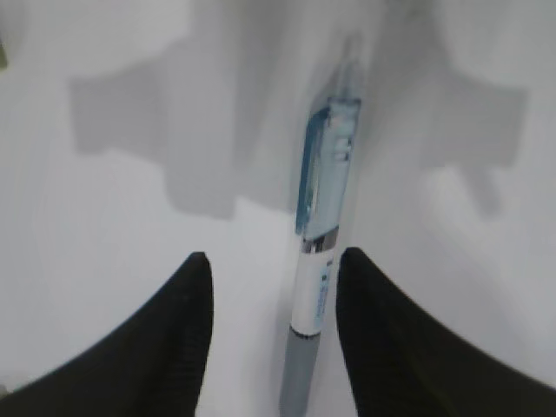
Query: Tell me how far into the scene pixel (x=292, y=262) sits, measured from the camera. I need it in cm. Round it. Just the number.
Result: 15
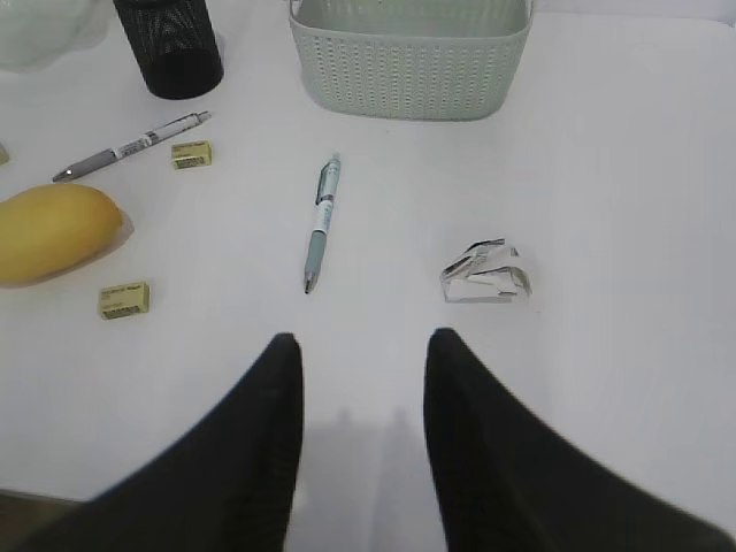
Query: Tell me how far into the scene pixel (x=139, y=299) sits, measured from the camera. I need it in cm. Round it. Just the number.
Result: 39
